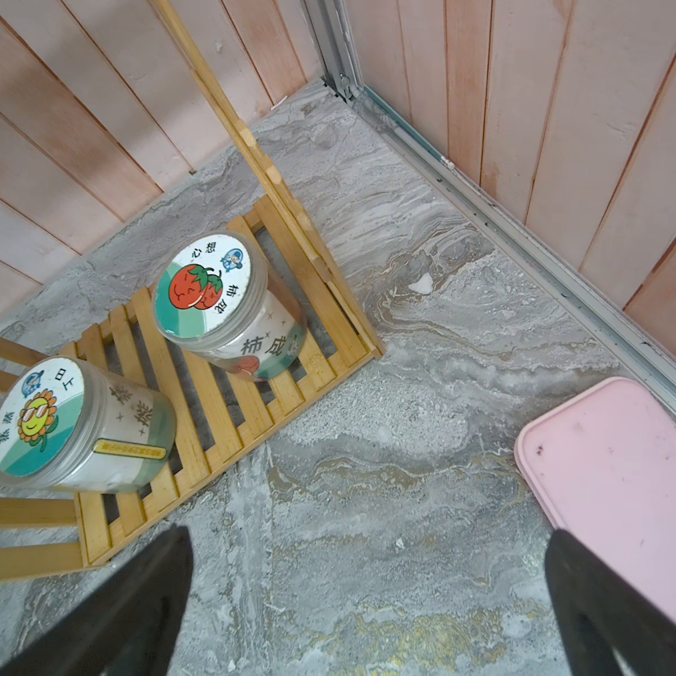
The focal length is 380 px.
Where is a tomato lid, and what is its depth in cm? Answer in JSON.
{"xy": [203, 285], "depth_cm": 26.3}
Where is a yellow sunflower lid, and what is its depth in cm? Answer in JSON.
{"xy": [37, 416], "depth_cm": 25.5}
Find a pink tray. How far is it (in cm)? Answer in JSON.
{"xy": [623, 482], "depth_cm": 22.5}
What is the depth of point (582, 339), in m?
0.289
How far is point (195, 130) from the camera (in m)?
0.466
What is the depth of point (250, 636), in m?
0.273
